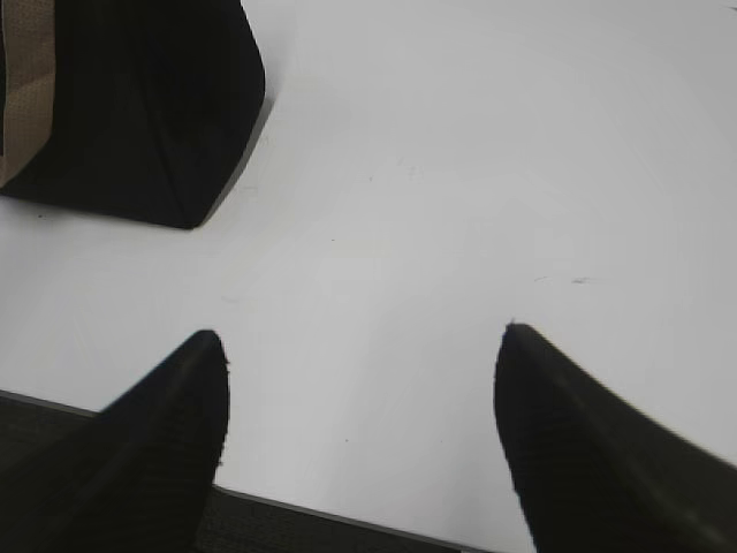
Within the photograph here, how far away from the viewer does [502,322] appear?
366 millimetres

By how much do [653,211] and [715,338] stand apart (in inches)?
4.04

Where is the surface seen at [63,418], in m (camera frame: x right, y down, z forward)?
(-0.176, 0.093, 0.326)

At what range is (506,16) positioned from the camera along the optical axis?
54.9 centimetres

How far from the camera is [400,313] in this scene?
1.209 ft

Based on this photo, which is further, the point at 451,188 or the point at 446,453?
the point at 451,188

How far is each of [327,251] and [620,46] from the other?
347mm

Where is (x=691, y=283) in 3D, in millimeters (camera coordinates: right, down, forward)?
(216, 19, 384)

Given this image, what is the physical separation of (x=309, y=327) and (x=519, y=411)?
10.41 inches

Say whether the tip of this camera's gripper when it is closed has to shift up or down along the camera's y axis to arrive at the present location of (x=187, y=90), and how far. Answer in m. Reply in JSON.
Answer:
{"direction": "up", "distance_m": 0.124}

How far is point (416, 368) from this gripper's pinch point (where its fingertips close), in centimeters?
23.3

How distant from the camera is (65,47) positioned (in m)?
0.29

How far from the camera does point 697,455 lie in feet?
0.24

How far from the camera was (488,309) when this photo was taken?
37.2 centimetres

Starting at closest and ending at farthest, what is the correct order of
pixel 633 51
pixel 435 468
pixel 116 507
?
pixel 116 507 → pixel 435 468 → pixel 633 51

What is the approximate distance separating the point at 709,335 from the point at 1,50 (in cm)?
43.7

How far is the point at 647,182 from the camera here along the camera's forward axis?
434mm

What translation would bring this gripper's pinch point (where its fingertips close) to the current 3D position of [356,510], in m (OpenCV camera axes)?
(-0.007, 0.111, 0.182)

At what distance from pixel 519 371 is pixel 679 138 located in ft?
1.42

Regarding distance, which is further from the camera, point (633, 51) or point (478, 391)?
point (633, 51)

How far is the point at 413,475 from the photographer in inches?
12.33

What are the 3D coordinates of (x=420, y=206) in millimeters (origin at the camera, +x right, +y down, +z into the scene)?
(37, -36, 419)

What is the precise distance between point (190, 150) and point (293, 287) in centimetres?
11.0

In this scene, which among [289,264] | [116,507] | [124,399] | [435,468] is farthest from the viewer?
[289,264]

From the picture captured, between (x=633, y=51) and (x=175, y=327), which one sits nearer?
(x=175, y=327)

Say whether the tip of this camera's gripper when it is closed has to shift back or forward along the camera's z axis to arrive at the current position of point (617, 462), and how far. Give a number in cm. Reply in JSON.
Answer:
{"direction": "back", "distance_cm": 4.9}

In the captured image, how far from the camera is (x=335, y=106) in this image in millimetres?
477
